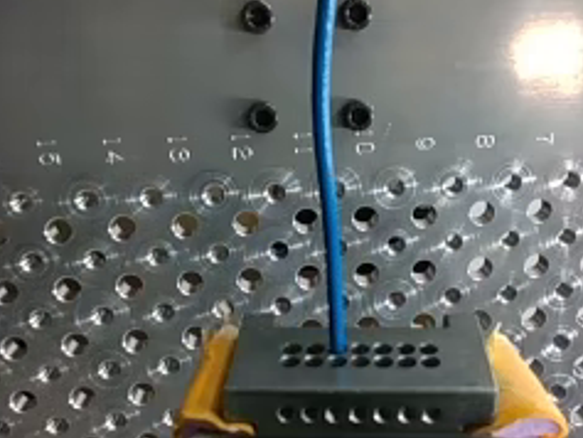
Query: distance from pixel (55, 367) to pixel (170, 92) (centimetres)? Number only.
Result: 10.3
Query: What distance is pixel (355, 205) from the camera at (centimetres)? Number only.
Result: 24.7
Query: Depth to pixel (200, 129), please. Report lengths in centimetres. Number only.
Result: 24.0
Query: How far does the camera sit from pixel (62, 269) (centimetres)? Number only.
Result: 25.1
